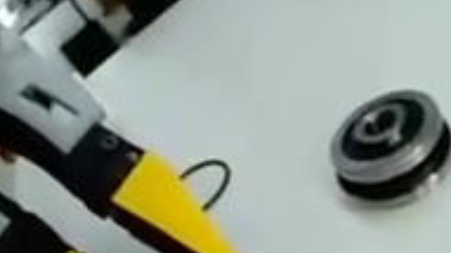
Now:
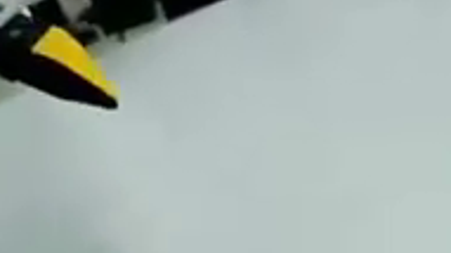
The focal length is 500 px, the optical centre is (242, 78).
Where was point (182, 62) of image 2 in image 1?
[224, 2]
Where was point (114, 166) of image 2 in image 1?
[183, 91]
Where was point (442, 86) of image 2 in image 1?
out of view
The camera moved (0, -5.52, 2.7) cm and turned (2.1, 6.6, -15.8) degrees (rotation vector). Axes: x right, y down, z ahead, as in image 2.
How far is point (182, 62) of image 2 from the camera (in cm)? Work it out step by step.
Same point in image 1: (224, 2)
Lens distortion: small
Without the rotation = (224, 2) rotated by (-2.1, -6.6, 15.8) degrees = (186, 10)
Parallax in y = 10 - 62 = -52 px
Pixels from centre = 10 - 78 = -68 px
Depth = (focal length * move down - pixels from centre * move ahead) / parallax = (500 * (-5.52) - (-68) * 2.7) / (-52) = (-2760 - (-183.6)) / (-52) = -2576.4 / (-52) = 49.5 cm
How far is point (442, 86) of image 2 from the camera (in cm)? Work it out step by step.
Same point in image 1: out of view, so can't triangulate
Depth ~ 31.5 cm
